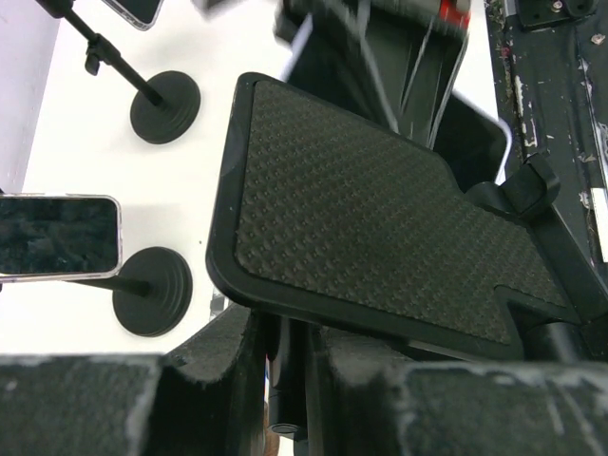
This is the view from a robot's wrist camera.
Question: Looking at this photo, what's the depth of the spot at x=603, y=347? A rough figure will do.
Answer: Its depth is about 10 cm.

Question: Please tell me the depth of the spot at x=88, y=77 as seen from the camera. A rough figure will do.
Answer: Roughly 67 cm.

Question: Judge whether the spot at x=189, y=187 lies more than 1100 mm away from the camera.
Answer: No.

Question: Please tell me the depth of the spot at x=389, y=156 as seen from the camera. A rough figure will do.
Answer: 11 cm, roughly.

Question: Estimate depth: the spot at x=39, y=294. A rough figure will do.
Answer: It's about 57 cm away.

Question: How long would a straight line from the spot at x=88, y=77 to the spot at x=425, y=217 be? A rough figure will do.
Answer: Somewhere around 73 cm.

